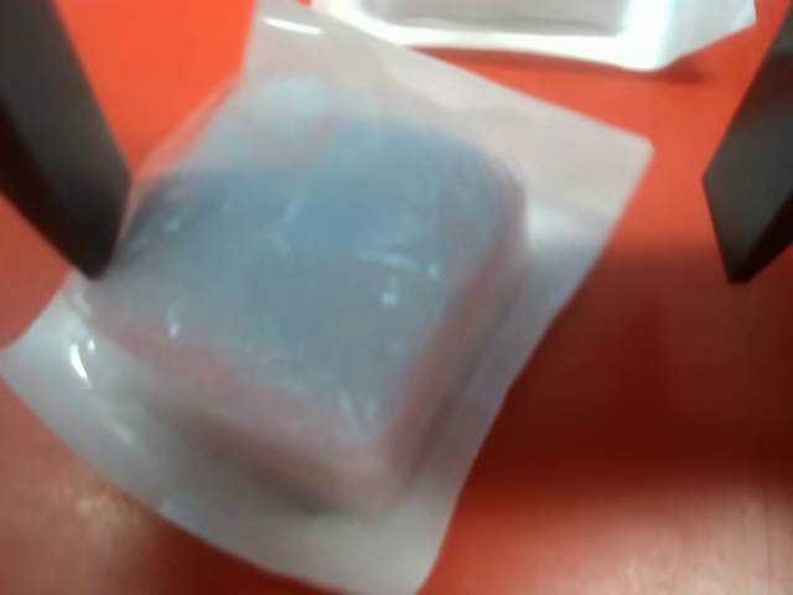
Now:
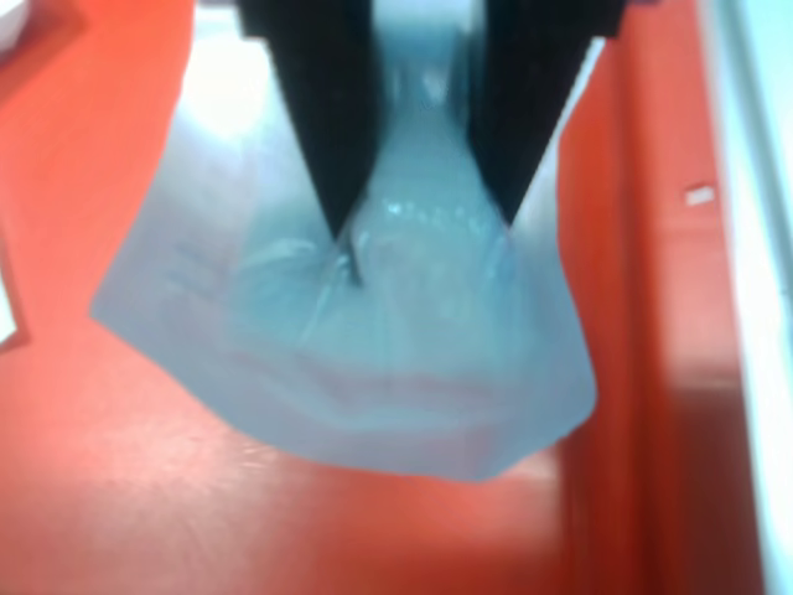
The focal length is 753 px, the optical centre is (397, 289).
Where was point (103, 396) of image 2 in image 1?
out of view
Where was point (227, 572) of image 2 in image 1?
out of view
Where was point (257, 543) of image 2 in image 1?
out of view
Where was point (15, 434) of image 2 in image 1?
out of view
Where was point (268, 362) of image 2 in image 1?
out of view
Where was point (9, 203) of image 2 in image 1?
out of view
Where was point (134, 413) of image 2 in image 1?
out of view
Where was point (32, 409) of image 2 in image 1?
out of view
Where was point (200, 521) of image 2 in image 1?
out of view
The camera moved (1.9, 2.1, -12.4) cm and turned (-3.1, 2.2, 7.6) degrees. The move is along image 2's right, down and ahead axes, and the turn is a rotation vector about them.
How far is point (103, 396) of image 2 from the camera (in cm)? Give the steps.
Match in image 1: out of view, so can't triangulate
Depth: about 22.6 cm
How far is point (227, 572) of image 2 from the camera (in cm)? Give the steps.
Match in image 1: out of view, so can't triangulate
Depth: about 20.1 cm
